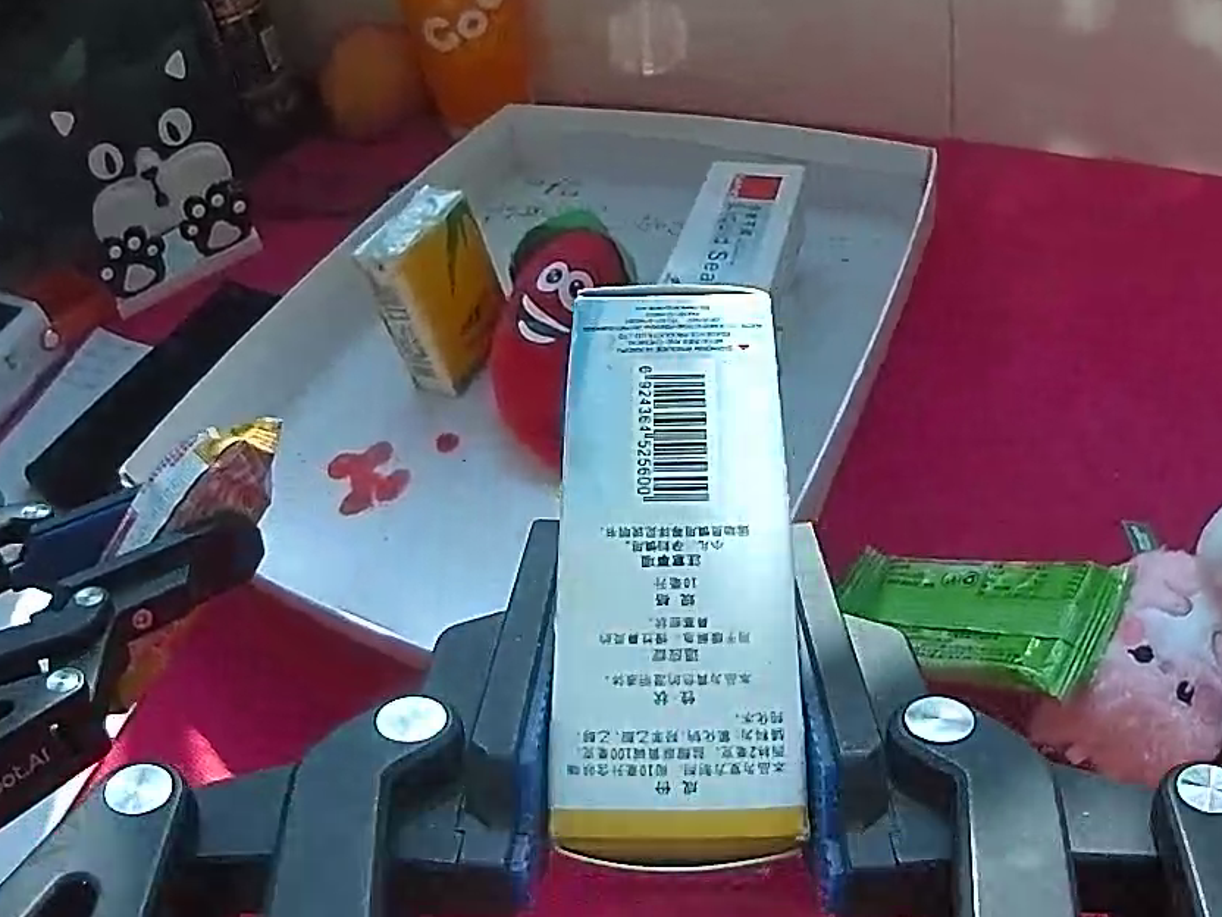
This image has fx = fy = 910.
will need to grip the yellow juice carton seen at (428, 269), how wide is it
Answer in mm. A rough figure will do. 54
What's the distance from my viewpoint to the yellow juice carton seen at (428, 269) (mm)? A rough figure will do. 350
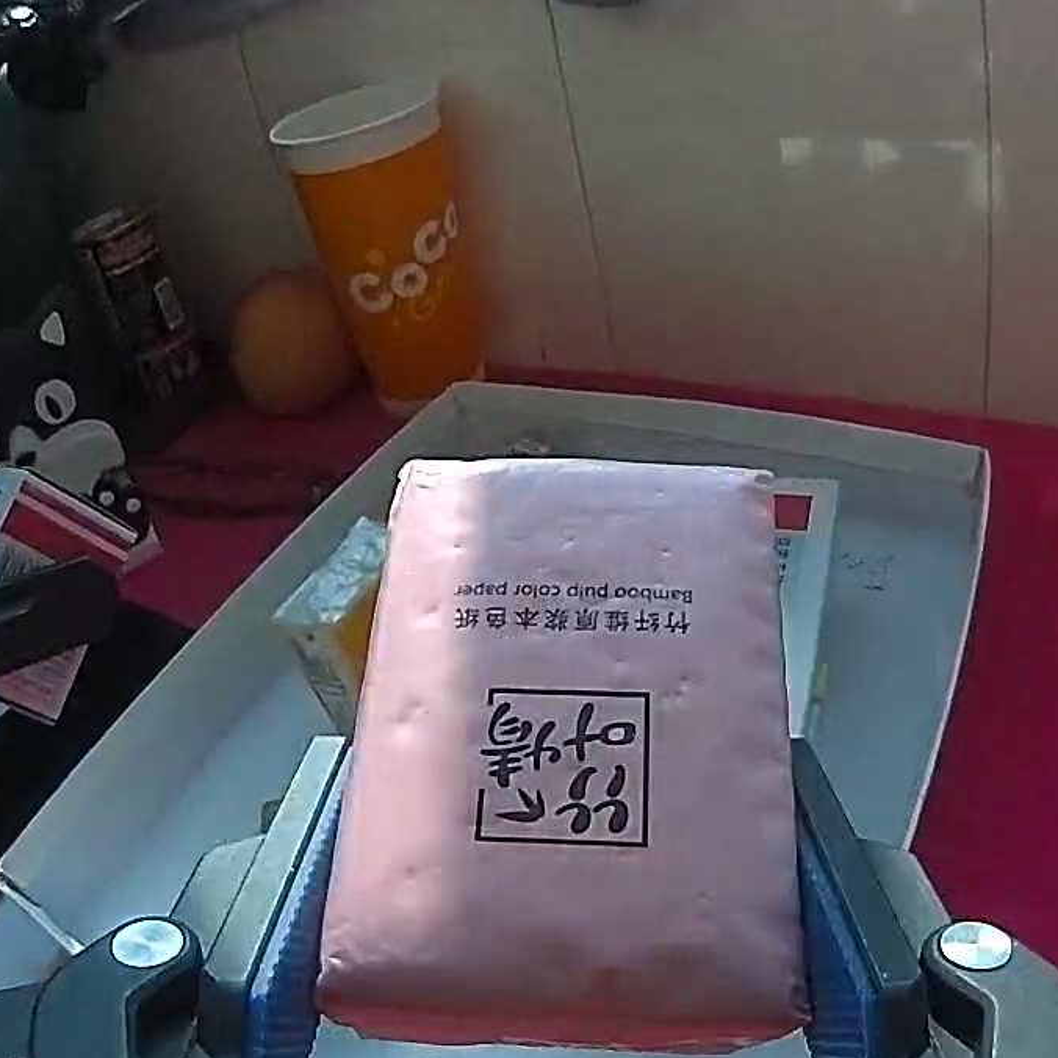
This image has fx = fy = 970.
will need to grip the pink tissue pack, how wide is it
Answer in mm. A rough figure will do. 48
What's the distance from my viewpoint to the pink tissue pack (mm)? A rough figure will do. 94
